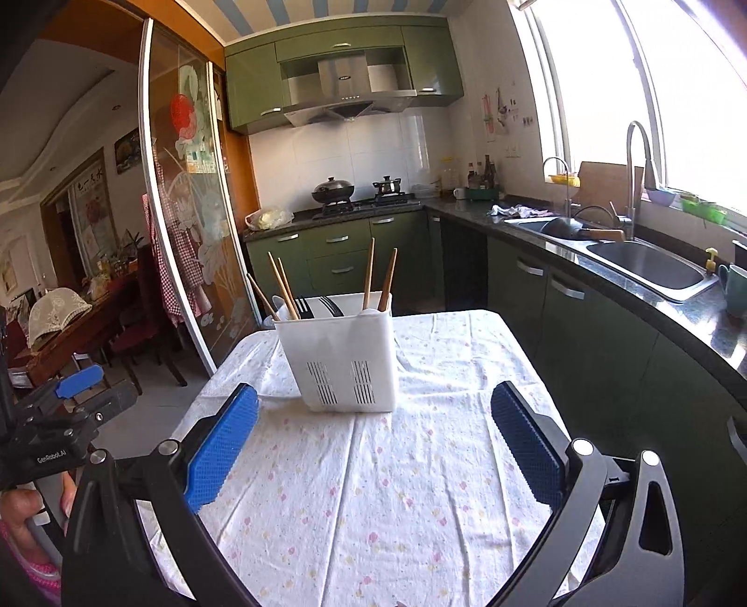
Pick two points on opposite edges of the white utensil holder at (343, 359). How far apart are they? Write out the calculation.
Real size ≈ 13.9 cm
Edge pixels: (287, 359), (395, 350)
Apparent size = sqrt((395 - 287)^2 + (359 - 350)^2) = 108 px
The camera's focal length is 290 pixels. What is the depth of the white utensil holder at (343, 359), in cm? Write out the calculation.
Distance = focal length * real size / apparent size = 290 * 13.9 / 108 = 37.3 cm
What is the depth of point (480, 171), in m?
1.80
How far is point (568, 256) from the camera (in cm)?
61.2
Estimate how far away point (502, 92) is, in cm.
131.1
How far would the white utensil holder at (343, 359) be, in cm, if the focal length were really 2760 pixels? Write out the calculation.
Distance = focal length * real size / apparent size = 2760 * 13.9 / 108 = 355.2 cm
